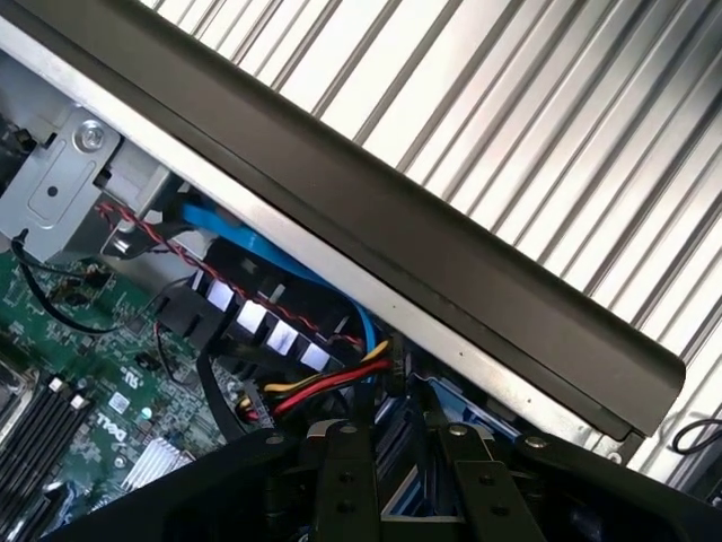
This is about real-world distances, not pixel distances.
> Distance, the spot at pixel [705, 475] to the spot at pixel [574, 353]? Roughly is fine.
Around 25 cm
> How far does the camera sit from the spot at pixel [705, 475]? Roughly is fine.
Around 30 cm
> Check which of the spot at pixel [675, 169] and the spot at pixel [20, 237] is farther from the camera.
The spot at pixel [675, 169]
> camera distance: the spot at pixel [37, 215] less than the spot at pixel [163, 68]? True or false?
False
> What is the direct line distance between the spot at pixel [163, 68] and the spot at pixel [20, 237]? Roughly is fine.
Around 15 cm
> Tell me the distance from the camera to the spot at pixel [574, 353]. Roughly is fine.
Around 15 cm
> How far from the spot at pixel [91, 102] is the spot at pixel [37, 215]? Roughly is fine.
Around 11 cm
